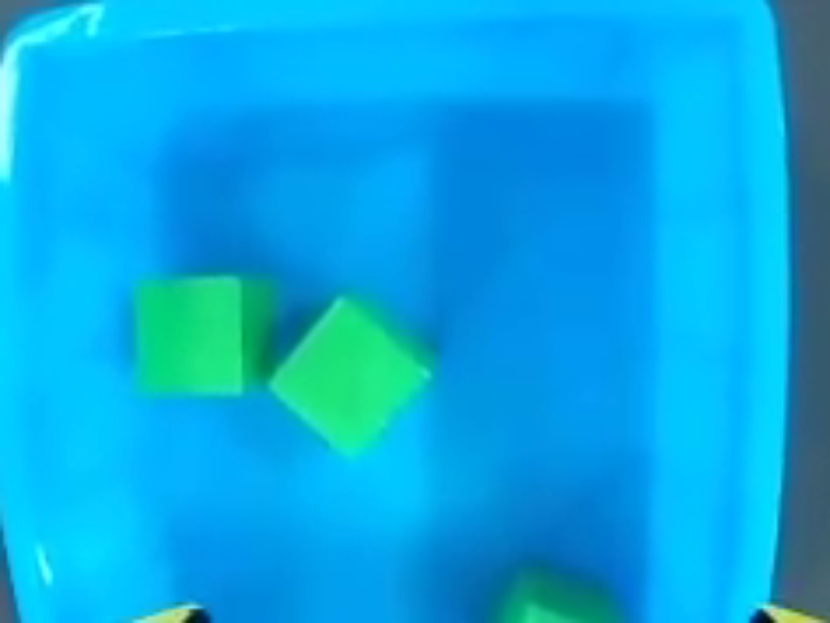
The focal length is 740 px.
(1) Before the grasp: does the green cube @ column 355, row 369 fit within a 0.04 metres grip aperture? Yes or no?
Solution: yes
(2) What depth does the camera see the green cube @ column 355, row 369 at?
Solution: 6.9 inches
